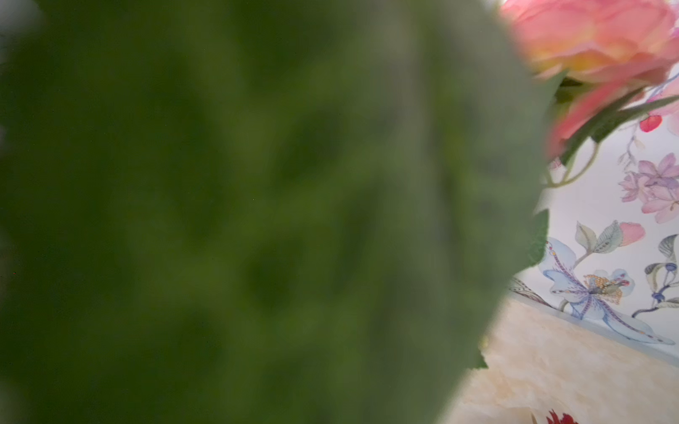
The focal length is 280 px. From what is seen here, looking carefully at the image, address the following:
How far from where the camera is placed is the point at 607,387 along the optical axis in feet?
1.652

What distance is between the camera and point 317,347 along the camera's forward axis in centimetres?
5.4

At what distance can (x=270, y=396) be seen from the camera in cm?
5.0

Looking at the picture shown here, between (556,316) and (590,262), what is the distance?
0.389 feet

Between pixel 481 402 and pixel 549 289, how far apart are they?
0.903 ft

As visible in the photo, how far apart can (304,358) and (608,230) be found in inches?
25.29

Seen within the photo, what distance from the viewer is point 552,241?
22.46 inches

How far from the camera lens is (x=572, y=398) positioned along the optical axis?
0.487m

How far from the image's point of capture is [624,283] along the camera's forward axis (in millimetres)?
548

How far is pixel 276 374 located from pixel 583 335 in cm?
70.6

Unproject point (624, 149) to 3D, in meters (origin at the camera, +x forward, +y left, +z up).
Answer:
(0.459, -0.410, 0.086)

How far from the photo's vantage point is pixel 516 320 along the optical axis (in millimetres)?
588

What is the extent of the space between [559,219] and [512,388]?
0.911 ft

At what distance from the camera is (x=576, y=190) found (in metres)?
0.513

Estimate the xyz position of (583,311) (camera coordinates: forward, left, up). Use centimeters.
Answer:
(60.5, -45.8, -17.5)

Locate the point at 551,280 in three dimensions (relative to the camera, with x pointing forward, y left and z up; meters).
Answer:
(0.605, -0.405, -0.121)

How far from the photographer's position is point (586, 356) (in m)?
0.541
